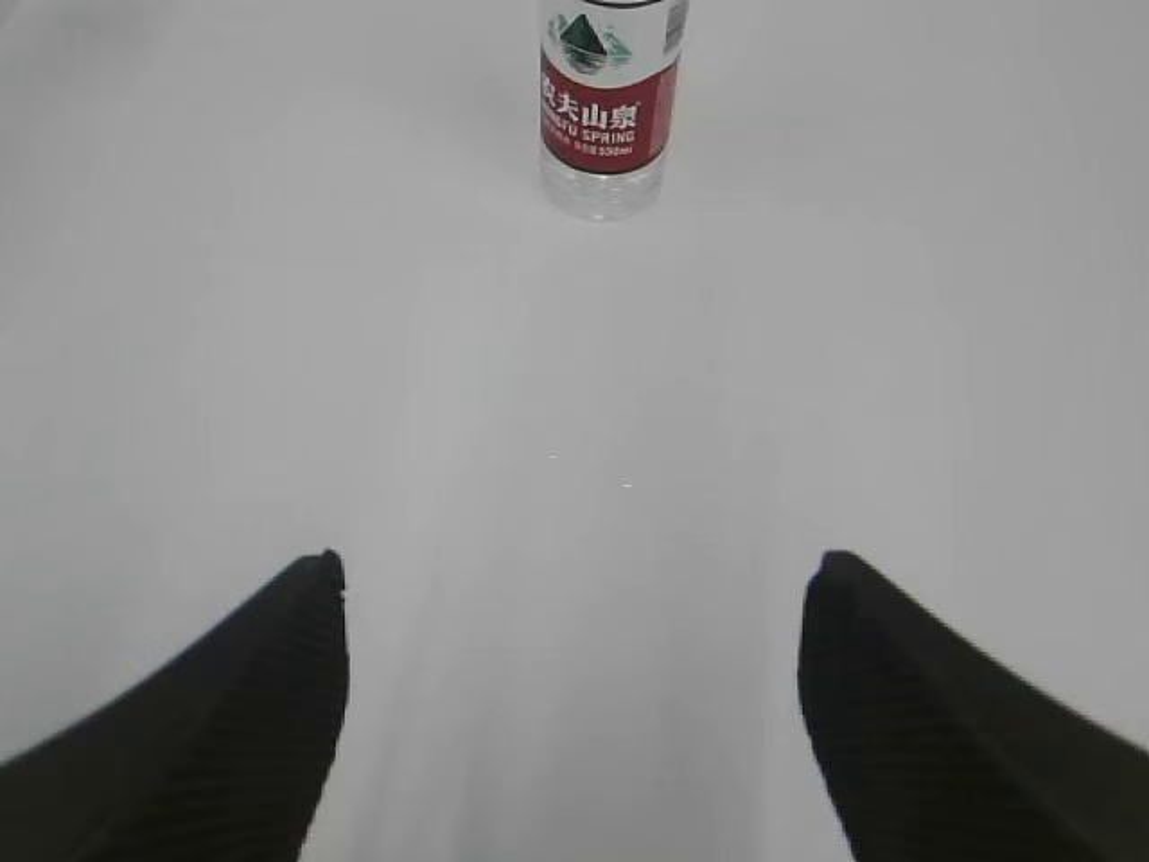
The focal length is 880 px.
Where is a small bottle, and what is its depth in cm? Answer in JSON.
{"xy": [613, 52], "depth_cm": 35.3}
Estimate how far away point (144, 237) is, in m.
0.420
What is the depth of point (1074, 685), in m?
0.324
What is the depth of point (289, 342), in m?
0.392
